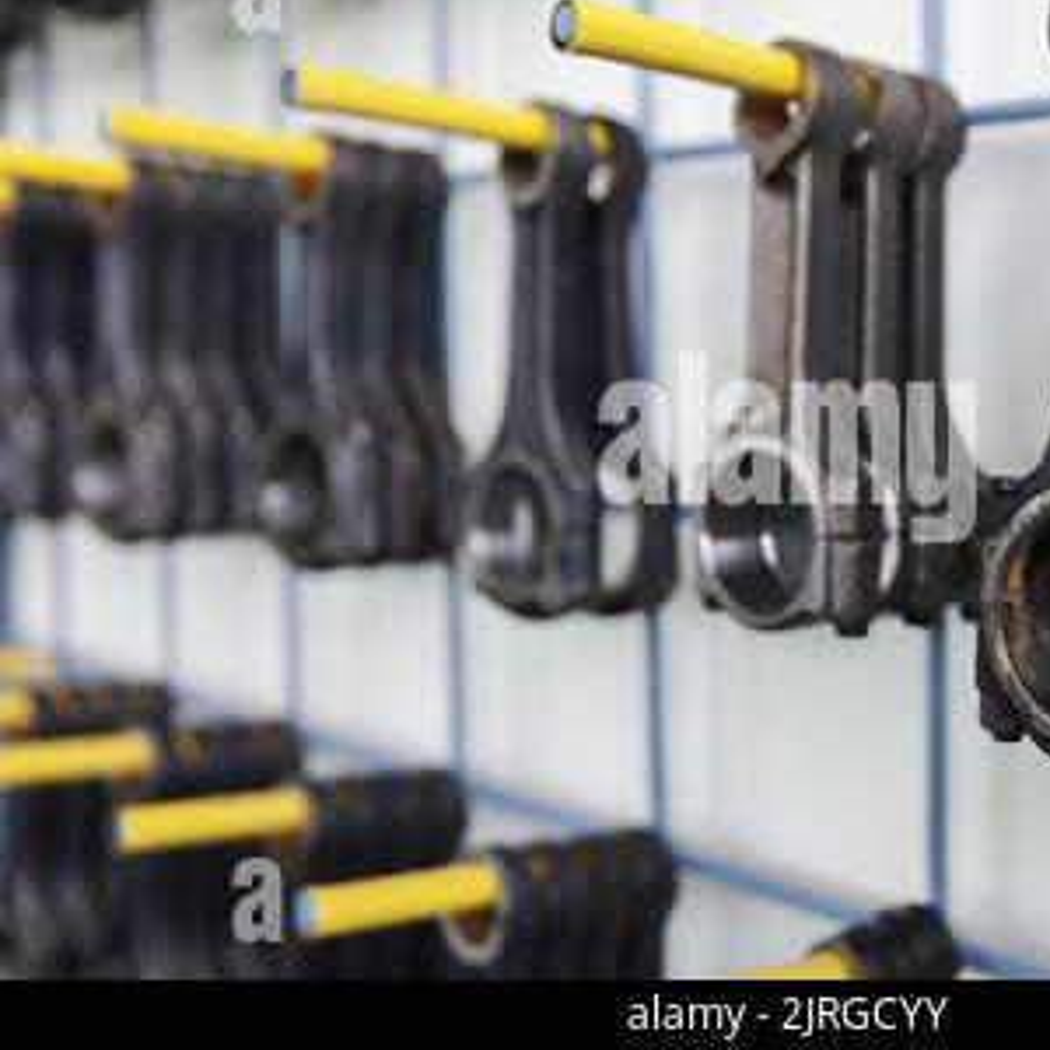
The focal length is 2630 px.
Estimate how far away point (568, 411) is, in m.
1.265
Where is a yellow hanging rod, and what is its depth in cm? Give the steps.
Pixel: (425, 110)
Edge pixels: (285, 82), (610, 145)
Size in pixels = sqrt((610 - 285)**2 + (145 - 82)**2) = 331 px
Actual size ~ 15.0 cm
Distance = focal length * actual size / size in pixels = 2630 * 15.0 / 331 = 119.2 cm
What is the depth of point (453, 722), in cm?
153.3
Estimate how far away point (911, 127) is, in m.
1.133
